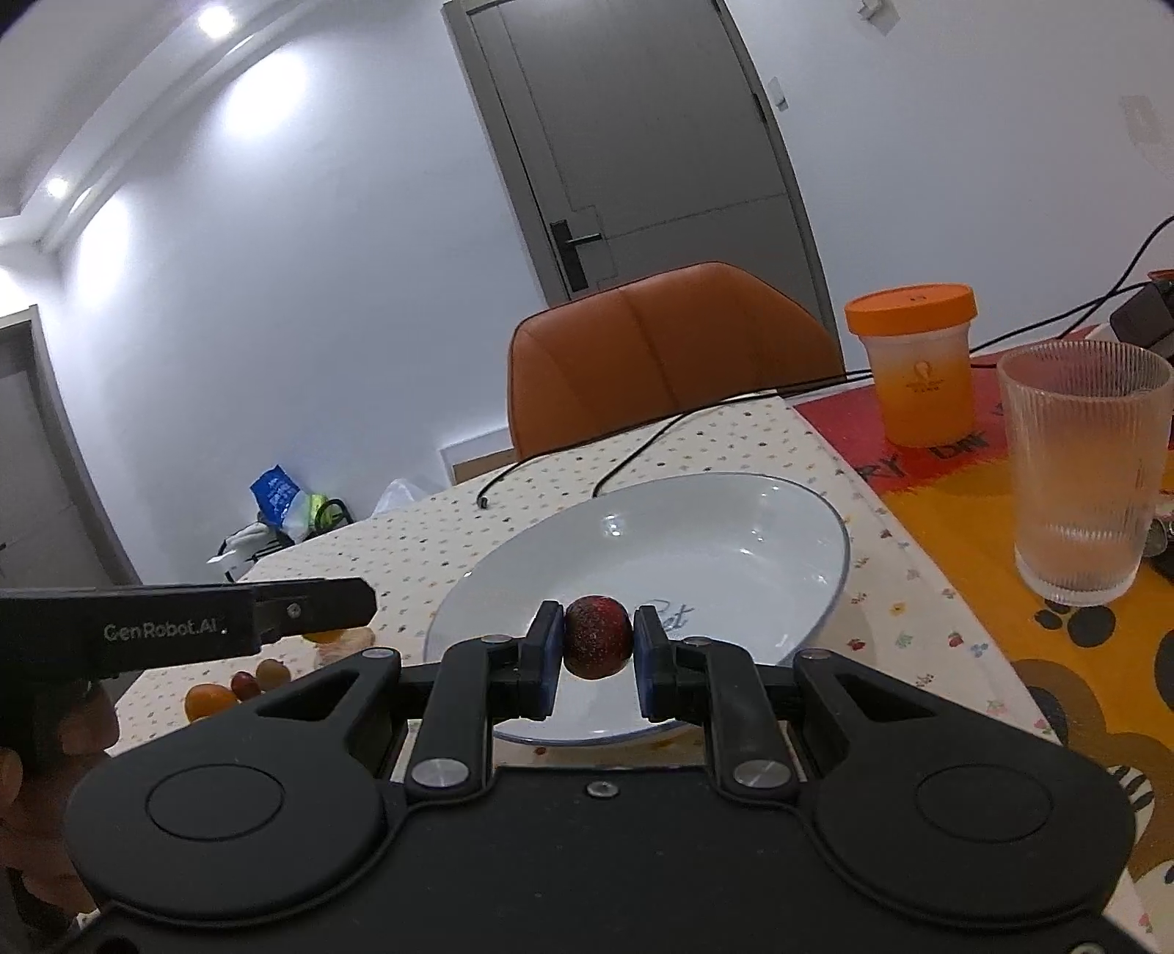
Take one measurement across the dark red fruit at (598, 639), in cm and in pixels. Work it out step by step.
Physical size ~ 2.0 cm
Endpoints: (598, 596), (598, 678)
Size in pixels = 678 - 596 = 82 px
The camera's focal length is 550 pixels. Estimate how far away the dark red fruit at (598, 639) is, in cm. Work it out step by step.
Distance = focal length * physical size / size in pixels = 550 * 2.0 / 82 = 13.4 cm
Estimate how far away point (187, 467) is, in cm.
195.1
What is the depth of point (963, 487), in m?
0.291
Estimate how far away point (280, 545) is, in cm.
193.5
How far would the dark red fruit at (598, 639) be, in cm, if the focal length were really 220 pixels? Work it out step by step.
Distance = focal length * physical size / size in pixels = 220 * 2.0 / 82 = 5.4 cm
